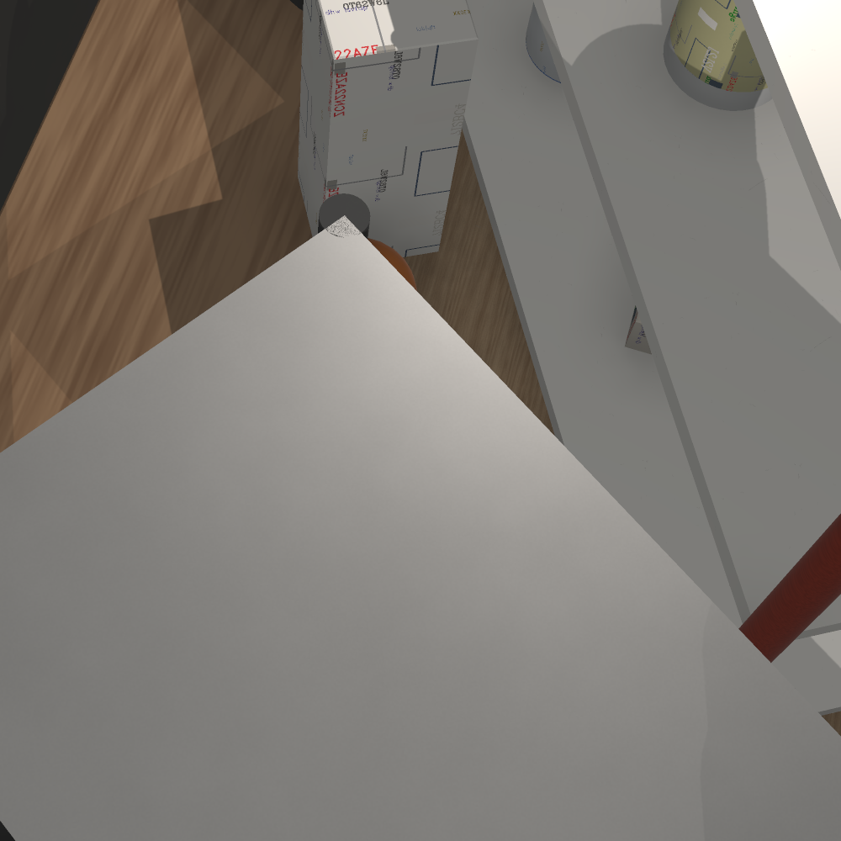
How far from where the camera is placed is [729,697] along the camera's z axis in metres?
0.467

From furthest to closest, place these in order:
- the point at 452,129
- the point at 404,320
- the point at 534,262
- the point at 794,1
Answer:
the point at 534,262 > the point at 452,129 > the point at 794,1 > the point at 404,320

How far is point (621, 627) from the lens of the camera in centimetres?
47.3

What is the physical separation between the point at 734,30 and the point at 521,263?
255 mm

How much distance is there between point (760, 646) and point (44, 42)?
2.831 feet

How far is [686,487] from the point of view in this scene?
0.898 m

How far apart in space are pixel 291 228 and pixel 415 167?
119 millimetres

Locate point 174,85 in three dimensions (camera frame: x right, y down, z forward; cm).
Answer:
(-15.1, -20.6, 99.6)

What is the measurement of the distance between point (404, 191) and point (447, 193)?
0.028 m

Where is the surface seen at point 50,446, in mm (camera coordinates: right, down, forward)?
(-110, 8, 481)

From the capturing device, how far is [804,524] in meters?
0.684

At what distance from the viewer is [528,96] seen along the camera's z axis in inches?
39.32

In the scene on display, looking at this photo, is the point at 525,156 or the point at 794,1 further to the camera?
the point at 525,156

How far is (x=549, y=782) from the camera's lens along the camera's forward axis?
452 mm

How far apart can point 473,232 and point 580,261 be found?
0.068 m

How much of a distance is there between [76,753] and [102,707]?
0.014 m

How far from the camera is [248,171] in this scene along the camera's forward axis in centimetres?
97.4

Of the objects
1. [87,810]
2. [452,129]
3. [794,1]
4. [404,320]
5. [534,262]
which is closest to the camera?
[87,810]

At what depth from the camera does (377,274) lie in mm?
515

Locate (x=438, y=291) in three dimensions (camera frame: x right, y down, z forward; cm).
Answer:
(1.1, -7.6, 95.0)

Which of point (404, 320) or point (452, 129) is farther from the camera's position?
point (452, 129)

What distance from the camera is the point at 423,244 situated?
3.112 feet
